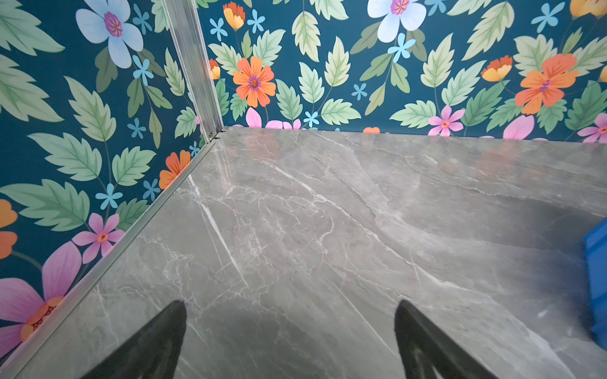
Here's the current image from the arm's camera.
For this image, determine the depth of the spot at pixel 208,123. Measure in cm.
45.9 centimetres
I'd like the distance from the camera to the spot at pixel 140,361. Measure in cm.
6.6 centimetres
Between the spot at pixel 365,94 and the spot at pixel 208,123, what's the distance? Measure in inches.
12.8 inches
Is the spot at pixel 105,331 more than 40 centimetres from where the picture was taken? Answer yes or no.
no
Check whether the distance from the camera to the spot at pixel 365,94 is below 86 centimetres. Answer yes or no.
yes
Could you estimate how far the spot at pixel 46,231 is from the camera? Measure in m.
0.216 metres
